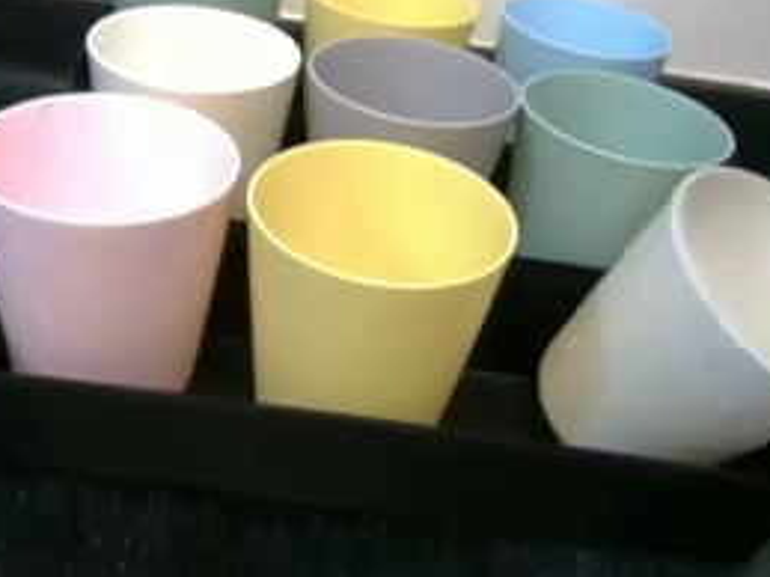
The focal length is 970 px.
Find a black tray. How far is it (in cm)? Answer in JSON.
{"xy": [480, 471], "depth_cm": 27.7}
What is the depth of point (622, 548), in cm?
29.8
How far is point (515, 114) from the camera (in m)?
0.363
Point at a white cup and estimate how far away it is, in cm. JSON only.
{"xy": [691, 370], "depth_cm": 25.8}
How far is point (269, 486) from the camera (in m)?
0.289
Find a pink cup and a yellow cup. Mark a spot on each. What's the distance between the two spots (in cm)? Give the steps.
Pink cup: at (96, 171), depth ≈ 31.0 cm
Yellow cup: at (382, 245), depth ≈ 32.3 cm
Difference in the image plane ≈ 9.6 cm
Depth difference = 32.3 − 31.0 = 1.3 cm
Straight-line distance = √(difference in the image plane² + depth difference²) = √(9.6² + 1.3²) = 9.7 cm
